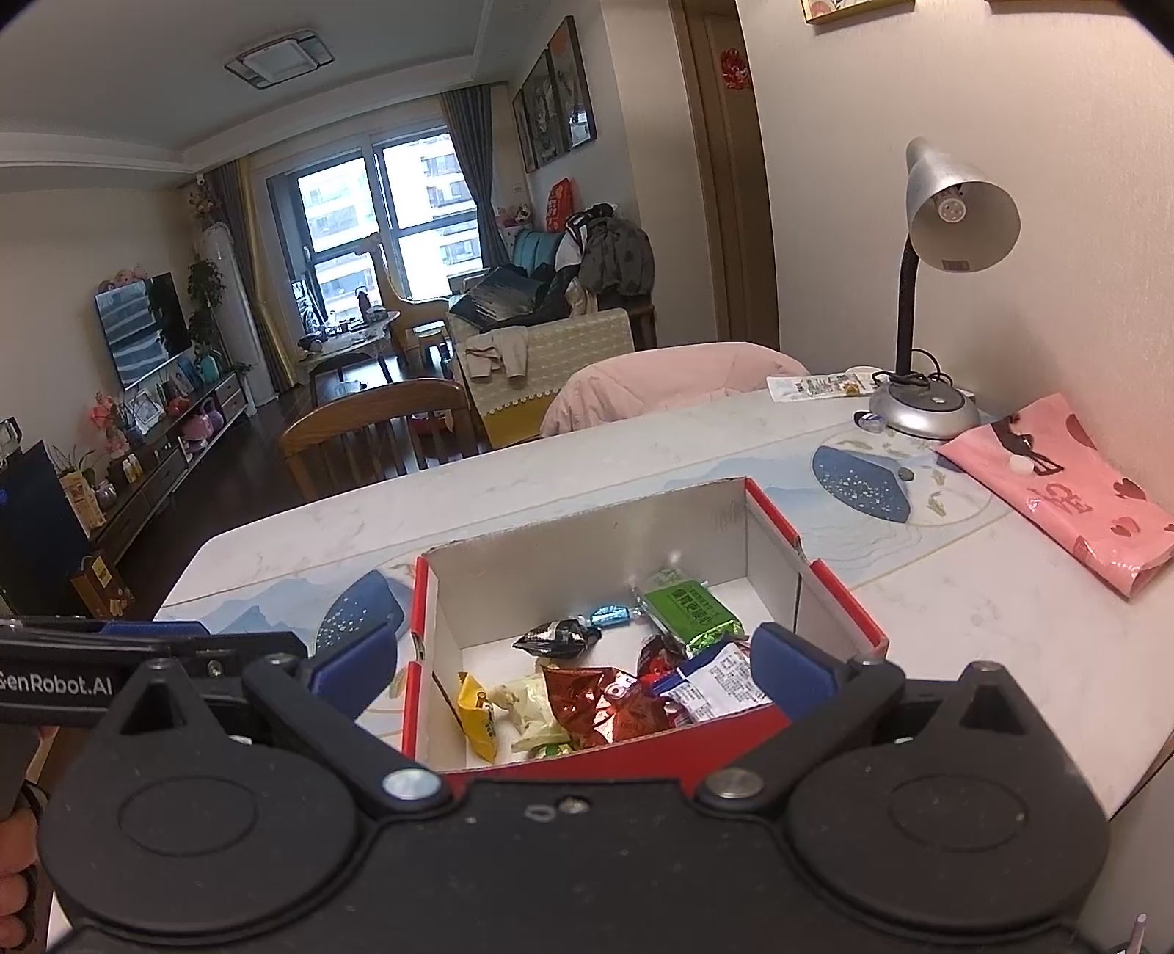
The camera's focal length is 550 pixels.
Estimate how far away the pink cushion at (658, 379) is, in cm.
101.5
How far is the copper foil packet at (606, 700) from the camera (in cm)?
35.4
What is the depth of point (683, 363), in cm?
95.2
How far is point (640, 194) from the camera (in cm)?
197.1
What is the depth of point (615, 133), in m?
1.95
